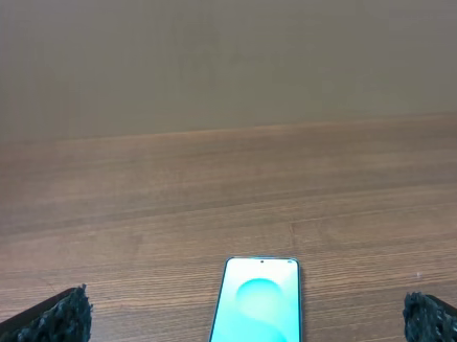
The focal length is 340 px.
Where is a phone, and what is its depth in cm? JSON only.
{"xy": [256, 331], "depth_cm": 26.4}
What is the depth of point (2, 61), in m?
0.506
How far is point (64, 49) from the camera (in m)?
0.508
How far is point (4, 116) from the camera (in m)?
0.551
